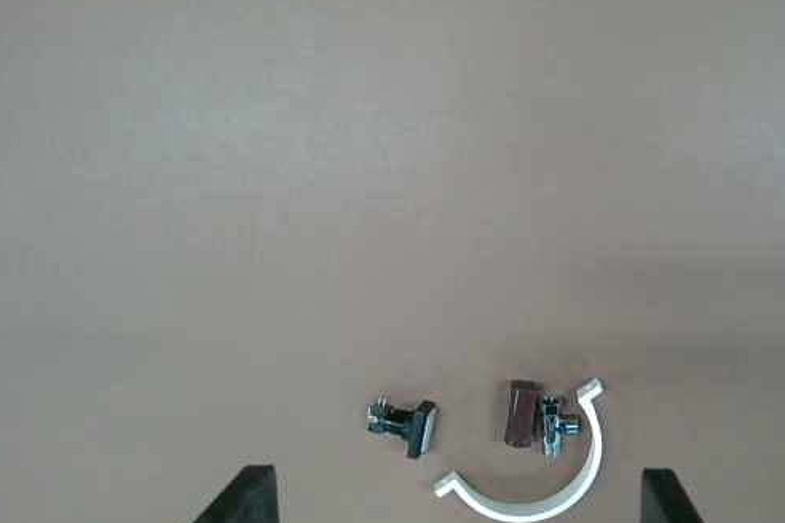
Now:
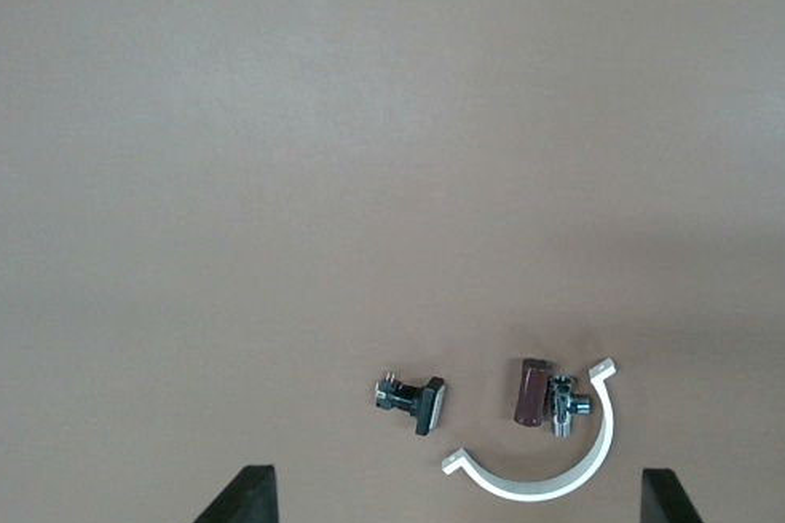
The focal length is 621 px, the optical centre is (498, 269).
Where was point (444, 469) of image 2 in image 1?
[436, 492]
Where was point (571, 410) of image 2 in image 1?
[561, 430]
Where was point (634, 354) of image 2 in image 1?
[621, 374]
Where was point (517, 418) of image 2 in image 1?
[507, 440]
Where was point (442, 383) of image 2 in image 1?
[433, 406]
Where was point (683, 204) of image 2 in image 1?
[663, 226]
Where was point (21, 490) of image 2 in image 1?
[17, 522]
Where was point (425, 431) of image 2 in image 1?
[416, 454]
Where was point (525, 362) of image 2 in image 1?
[514, 384]
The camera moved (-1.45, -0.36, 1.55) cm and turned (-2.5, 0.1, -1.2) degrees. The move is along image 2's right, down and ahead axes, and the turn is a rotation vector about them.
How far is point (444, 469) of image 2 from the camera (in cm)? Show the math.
Match in image 1: (436, 492)
Lens distortion: small
With the camera's turn undone = (436, 492) rotated by (2.5, -0.1, 1.2) degrees = (431, 461)
Shift in x = 431 − 444 = -13 px
Pixels from centre = 431 − 498 = -67 px
Depth = (focal length × move right − pixels from centre × move ahead) / shift = (621 × (-1.45) − (-67) × 1.55) / (-13) = (-900.45 − (-103.85)) / (-13) = -796.6 / (-13) = 61.3 cm
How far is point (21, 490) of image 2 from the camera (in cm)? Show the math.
Match in image 1: (17, 522)
Lens distortion: small
With the camera's turn undone = (17, 522) rotated by (2.5, -0.1, 1.2) degrees = (18, 481)
Shift in y = 481 − 490 = -9 px, too small to triangulate
Estimated depth ≈ 63.8 cm
